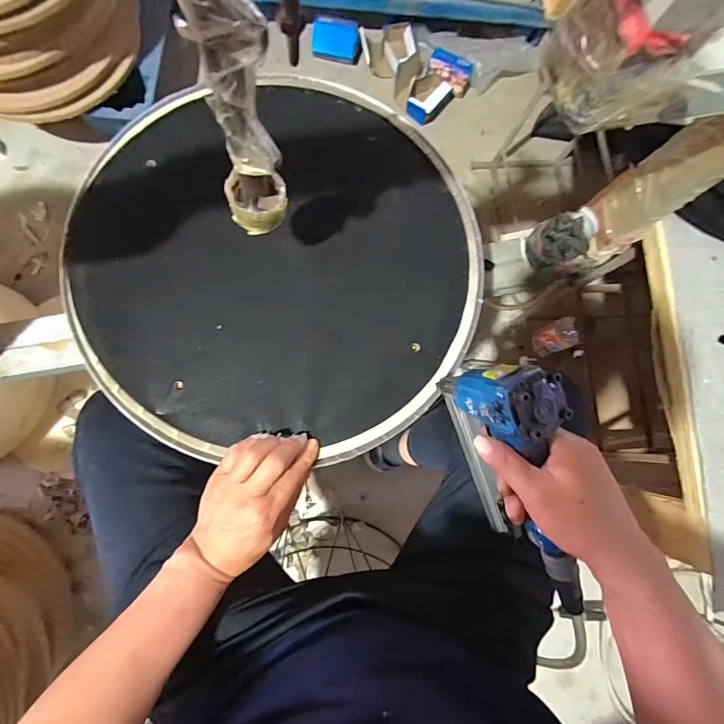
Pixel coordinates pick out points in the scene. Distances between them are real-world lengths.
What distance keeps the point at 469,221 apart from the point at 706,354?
39.1 cm

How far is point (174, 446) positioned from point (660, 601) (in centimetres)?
43.6

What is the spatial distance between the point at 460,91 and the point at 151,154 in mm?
1041

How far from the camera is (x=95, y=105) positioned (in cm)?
92.6

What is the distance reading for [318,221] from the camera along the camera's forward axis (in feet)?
1.540

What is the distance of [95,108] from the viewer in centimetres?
92.8

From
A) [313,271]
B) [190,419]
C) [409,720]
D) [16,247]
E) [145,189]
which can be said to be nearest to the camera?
[409,720]

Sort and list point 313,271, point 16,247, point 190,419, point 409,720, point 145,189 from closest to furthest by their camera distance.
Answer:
point 409,720 < point 190,419 < point 313,271 < point 145,189 < point 16,247

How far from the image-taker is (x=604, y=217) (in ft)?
1.899

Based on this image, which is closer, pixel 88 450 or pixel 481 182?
pixel 88 450

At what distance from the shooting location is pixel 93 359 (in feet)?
1.323

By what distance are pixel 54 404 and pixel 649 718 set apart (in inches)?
46.34

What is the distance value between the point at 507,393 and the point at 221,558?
0.303 metres

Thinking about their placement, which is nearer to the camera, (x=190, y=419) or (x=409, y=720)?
(x=409, y=720)

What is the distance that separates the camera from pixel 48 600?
0.823 meters

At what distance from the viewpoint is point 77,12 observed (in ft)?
2.752

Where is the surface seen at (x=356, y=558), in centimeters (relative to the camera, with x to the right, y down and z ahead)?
(-1.3, 37.9, 71.9)

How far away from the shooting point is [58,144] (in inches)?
39.28

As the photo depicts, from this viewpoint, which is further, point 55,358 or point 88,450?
point 55,358

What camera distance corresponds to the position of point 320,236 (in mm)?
465

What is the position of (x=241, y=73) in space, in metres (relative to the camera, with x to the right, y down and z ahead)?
(-0.069, -0.160, 0.218)

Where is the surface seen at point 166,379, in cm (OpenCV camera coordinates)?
(-21.6, 2.0, 40.7)

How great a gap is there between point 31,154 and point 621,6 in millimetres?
1339
